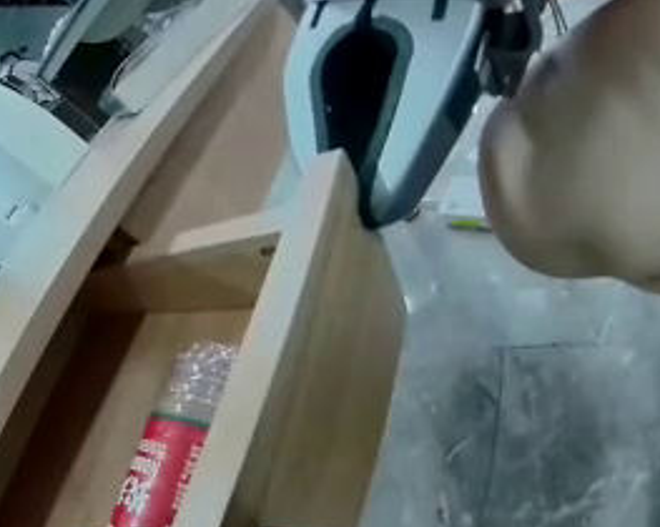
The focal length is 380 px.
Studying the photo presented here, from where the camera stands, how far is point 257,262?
0.563 ft

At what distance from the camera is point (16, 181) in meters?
3.932

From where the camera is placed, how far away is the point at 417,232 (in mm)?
721

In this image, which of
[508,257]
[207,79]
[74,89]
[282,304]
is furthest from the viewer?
[74,89]

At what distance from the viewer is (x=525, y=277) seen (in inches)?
22.24

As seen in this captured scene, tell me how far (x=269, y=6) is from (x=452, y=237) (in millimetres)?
443

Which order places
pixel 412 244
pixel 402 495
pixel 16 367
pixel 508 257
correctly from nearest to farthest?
pixel 16 367 → pixel 402 495 → pixel 508 257 → pixel 412 244

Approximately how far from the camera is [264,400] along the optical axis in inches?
3.97

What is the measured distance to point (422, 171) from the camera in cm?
17.3

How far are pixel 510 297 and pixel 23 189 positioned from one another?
5591 mm

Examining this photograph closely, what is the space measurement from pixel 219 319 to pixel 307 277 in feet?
0.317

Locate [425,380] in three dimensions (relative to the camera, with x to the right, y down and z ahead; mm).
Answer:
(137, 155, 525)

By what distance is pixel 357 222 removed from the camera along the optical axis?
16.9cm

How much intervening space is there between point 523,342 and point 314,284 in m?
0.469

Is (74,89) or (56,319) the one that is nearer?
(56,319)

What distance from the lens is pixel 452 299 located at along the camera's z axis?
595 mm

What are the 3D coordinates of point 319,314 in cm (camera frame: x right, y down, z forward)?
(-0.3, 1.6, 12.5)

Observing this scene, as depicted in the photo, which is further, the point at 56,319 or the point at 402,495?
the point at 402,495

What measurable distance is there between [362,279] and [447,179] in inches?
25.62

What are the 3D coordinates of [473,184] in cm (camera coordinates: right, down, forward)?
(24.8, -13.8, 69.0)

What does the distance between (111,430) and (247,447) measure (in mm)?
137

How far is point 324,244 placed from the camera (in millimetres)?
133
